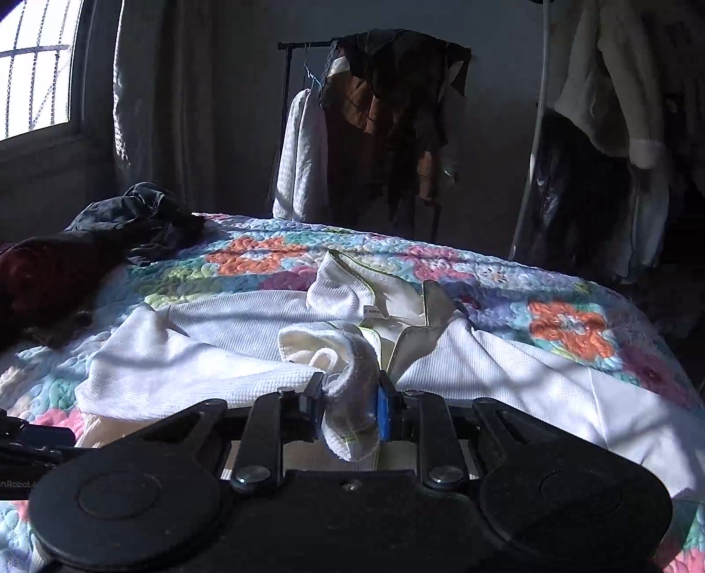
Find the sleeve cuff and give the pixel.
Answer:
[353, 397]

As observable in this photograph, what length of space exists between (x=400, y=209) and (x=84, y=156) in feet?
3.79

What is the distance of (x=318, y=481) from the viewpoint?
0.06 meters

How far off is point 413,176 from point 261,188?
2.018 ft

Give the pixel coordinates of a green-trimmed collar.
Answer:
(353,287)

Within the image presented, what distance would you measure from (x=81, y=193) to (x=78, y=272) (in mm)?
784

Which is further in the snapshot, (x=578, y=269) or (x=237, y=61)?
(x=237, y=61)

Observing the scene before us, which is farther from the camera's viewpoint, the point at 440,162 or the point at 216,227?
the point at 440,162

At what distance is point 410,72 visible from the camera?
0.71 meters

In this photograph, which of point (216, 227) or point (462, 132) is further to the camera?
point (462, 132)

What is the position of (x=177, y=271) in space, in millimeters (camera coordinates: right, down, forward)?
(-293, -59, 507)

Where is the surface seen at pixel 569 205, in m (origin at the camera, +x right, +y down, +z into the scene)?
(0.637, -0.292, 0.764)

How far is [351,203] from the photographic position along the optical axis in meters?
0.96

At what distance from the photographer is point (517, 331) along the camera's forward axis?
1.427ft

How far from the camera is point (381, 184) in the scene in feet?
2.99

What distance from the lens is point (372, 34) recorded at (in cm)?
69.9

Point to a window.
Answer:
(35,66)

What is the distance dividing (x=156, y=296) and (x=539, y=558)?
0.52 m

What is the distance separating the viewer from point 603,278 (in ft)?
2.88

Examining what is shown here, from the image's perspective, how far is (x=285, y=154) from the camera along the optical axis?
87.4 centimetres
